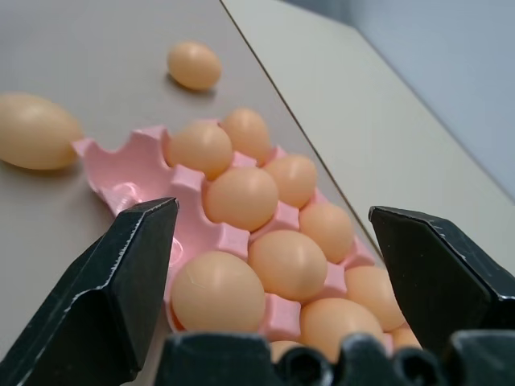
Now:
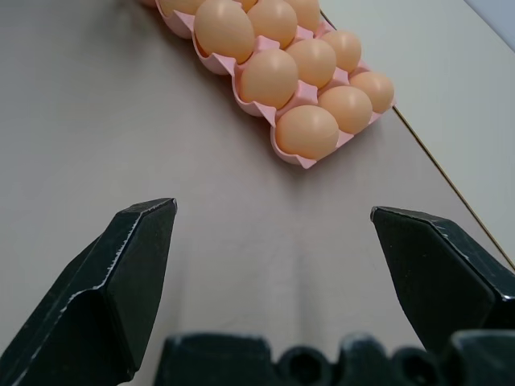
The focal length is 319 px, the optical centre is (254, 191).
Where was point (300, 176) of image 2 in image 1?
out of view
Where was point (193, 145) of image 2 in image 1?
out of view
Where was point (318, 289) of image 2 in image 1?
out of view
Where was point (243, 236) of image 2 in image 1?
out of view
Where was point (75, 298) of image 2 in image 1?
on the gripper
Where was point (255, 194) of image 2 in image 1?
out of view
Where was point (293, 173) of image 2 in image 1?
out of view
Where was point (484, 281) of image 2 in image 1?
on the gripper
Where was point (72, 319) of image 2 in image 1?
on the gripper
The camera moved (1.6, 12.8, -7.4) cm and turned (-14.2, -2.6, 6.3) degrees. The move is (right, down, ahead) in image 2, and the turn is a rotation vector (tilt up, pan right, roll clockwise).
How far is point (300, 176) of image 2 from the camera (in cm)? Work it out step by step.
Same point in image 1: out of view, so can't triangulate
Depth ≈ 23.5 cm
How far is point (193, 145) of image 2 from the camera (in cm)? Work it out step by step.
Same point in image 1: out of view, so can't triangulate
Depth ≈ 21.5 cm
